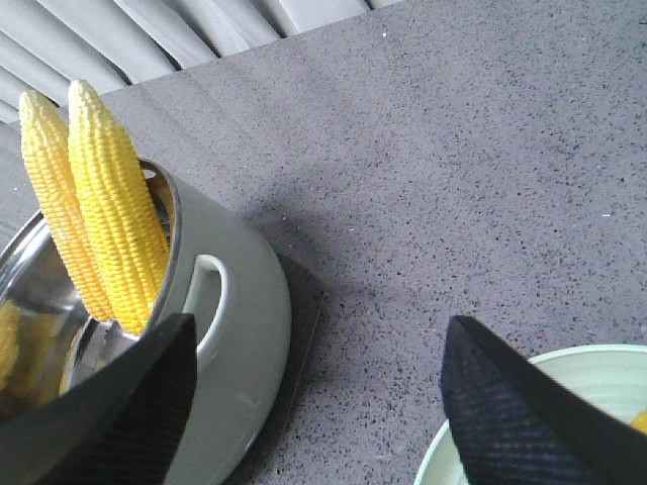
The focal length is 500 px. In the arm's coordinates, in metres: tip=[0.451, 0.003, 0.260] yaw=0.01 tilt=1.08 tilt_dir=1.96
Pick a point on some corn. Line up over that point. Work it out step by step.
Corn: pixel (43, 128)
Where the gripper would land: (529, 468)
Offset right in the picture ~ -0.231 m
Offset up in the picture ~ 0.202 m
Picture right, in the arm's axes = (cos(yaw), sin(yaw)) = (cos(0.01), sin(0.01)) = (1.000, 0.010)
Picture up, in the arm's axes = (-sin(yaw), cos(yaw)) = (-0.010, 1.000)
Move = offset right * picture right + offset up * picture up = -0.231 * (1.000, 0.010) + 0.202 * (-0.010, 1.000) = (-0.233, 0.200) m
New position = tip + move = (0.451, 0.003) + (-0.233, 0.200) = (0.218, 0.203) m
Distance to move = sqrt((-0.233)**2 + 0.200**2) = 0.307 m
Lined up before moving (within 0.02 m)? 0.307 >= 0.02, so no
